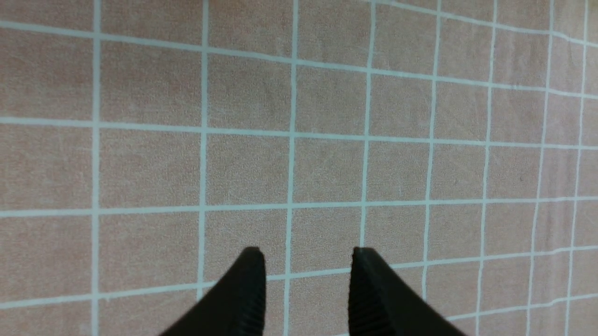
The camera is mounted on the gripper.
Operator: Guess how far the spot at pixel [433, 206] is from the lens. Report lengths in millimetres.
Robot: 274 millimetres
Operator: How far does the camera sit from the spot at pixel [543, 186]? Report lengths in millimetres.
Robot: 310 millimetres
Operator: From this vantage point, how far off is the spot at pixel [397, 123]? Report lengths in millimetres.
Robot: 259 millimetres
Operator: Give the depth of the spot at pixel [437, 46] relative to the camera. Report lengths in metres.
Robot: 0.267 metres
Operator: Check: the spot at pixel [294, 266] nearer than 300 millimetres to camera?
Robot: yes
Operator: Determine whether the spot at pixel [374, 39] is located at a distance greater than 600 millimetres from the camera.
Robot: no
